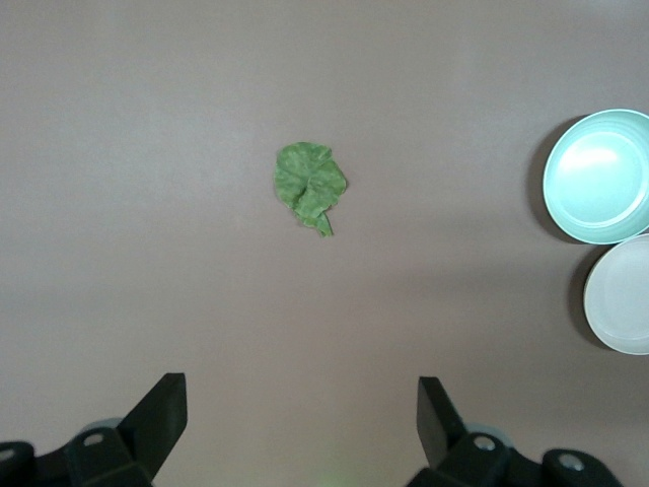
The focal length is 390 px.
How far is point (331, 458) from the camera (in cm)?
67.8
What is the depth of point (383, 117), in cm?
59.0
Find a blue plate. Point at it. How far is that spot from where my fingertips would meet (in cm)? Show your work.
Where the fingertips would meet: pixel (303, 396), depth ≈ 16.4 cm
Blue plate: pixel (595, 178), depth ≈ 60.2 cm
Ahead = object depth − fingertip depth = 60.2 − 16.4 = 43.8 cm
Right of the fingertips ≈ 42.5 cm
Down from the fingertips ≈ -17.0 cm
Distance = √(ahead² + right² + down²) = √(43.8² + 42.5² + (-17.0)²) = 63.4 cm
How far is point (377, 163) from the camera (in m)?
0.601
